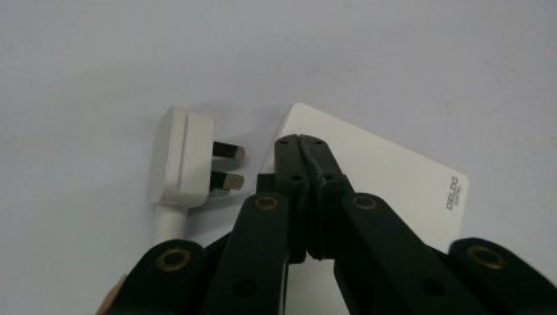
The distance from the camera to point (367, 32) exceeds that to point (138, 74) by 0.026 m.
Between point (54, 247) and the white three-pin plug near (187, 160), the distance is 0.072 m.
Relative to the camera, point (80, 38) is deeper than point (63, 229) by 0.022 m.
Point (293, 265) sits 0.103 m from the camera.
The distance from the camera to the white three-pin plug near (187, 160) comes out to 0.099 m.
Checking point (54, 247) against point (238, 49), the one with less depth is point (54, 247).
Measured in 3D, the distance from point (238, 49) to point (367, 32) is 0.076 m.
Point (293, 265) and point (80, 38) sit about 0.147 m from each other.
